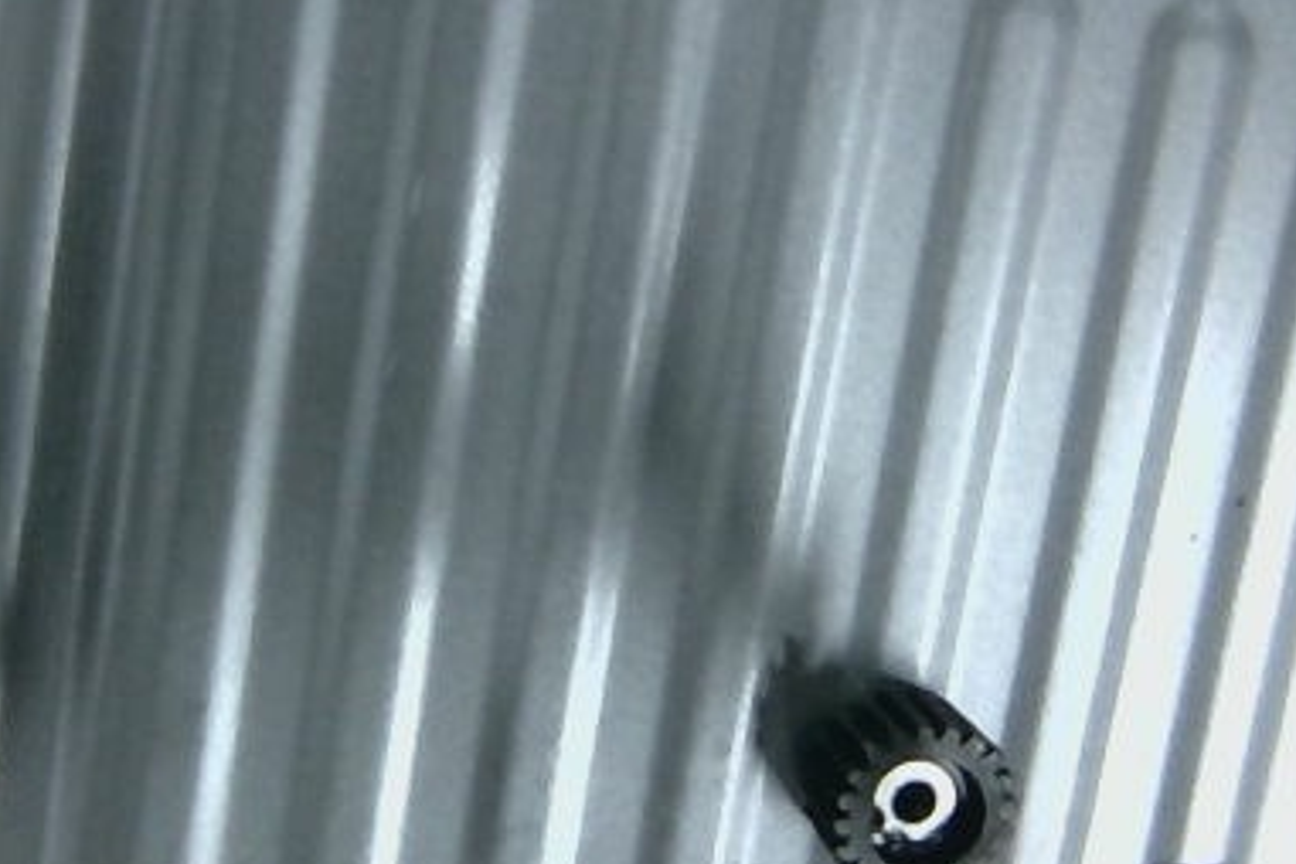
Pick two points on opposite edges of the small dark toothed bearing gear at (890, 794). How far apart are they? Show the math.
Actual size ≈ 2.0 cm
Edge pixels: (833, 852), (965, 719)
Apparent size = √((965 − 833)² + (852 − 719)²) = 187 px
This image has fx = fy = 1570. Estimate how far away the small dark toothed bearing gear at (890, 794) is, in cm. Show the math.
Depth = focal length × actual size ÷ apparent size = 1570 × 2.0 ÷ 187 = 16.8 cm
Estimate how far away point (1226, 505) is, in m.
0.182
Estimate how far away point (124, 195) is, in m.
0.167
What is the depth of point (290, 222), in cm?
16.9
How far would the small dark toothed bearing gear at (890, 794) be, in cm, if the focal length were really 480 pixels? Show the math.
Depth = focal length × actual size ÷ apparent size = 480 × 2.0 ÷ 187 = 5.1 cm
